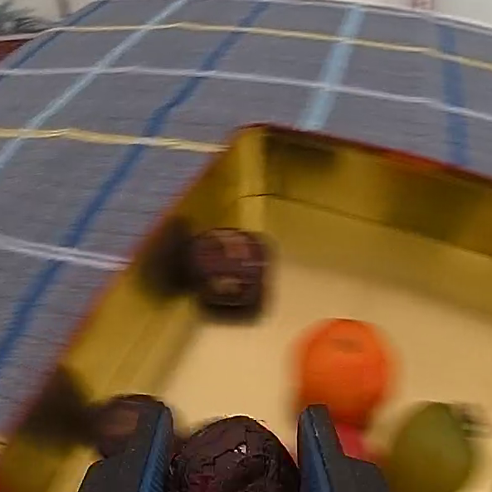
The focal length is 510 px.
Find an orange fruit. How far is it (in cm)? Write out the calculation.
Location: (343, 353)
Opposite edges: (299, 372), (392, 372)
Apparent size = 392 - 299 = 93 px
True size ≈ 3.4 cm
Distance = focal length × true size / apparent size = 510 × 3.4 / 93 = 18.6 cm
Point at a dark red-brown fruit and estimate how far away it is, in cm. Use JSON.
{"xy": [231, 484], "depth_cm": 10.5}
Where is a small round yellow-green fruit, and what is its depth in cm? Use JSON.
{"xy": [430, 462], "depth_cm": 15.1}
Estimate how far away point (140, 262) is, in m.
0.20
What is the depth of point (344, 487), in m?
0.09
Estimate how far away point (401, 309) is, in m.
0.23
